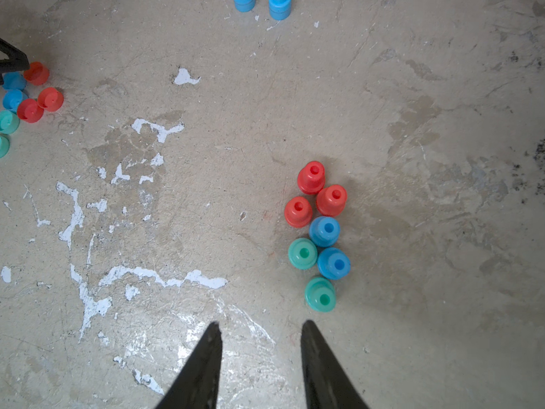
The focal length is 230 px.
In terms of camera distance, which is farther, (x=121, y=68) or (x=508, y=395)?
(x=121, y=68)

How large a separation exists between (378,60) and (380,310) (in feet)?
0.785

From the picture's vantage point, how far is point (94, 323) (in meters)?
0.213

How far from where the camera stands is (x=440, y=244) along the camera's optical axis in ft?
0.714

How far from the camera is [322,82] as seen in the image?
255mm

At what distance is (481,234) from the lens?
21.9cm

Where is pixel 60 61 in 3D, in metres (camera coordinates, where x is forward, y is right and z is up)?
(0.275, -0.269, 0.169)

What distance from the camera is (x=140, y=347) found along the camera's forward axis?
0.208m

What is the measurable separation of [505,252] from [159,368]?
323 mm

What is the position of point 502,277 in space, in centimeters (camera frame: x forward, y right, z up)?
(21.1, 19.8, -5.9)

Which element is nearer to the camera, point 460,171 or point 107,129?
point 460,171

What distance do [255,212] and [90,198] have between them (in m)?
0.181

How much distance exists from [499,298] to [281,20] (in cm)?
33.9

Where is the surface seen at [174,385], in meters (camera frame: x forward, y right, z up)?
(0.062, -0.027, -0.047)

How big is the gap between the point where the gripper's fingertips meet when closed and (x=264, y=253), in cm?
12.6

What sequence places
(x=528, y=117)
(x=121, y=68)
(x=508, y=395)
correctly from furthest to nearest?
(x=121, y=68), (x=528, y=117), (x=508, y=395)

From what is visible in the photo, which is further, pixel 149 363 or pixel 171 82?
pixel 171 82

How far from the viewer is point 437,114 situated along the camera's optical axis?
24.3cm

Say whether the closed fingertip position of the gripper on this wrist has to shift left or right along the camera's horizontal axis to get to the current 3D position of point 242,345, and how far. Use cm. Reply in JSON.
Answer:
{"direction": "left", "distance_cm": 2.3}

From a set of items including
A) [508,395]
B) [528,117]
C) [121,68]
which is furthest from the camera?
[121,68]

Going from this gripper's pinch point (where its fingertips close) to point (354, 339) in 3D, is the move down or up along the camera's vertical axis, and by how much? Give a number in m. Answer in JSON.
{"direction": "down", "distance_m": 0.058}

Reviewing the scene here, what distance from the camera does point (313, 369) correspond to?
7.7 cm

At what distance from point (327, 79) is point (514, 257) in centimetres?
23.1

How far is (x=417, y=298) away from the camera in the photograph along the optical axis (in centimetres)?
21.0

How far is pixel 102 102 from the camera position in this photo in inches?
10.25

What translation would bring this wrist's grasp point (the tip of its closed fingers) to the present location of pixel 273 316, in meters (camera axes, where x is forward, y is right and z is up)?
(0.115, 0.005, -0.045)

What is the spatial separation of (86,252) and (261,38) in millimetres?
293
